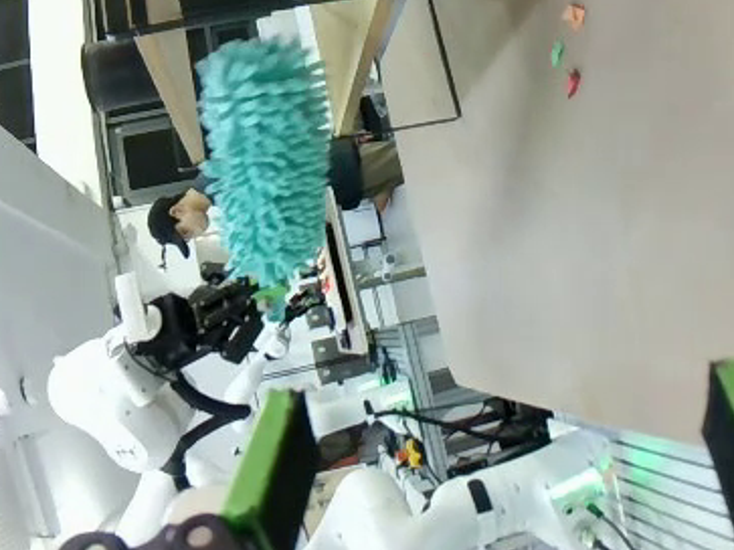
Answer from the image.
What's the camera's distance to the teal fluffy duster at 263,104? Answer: About 55.4 cm.
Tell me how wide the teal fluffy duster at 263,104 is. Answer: About 10.5 cm.
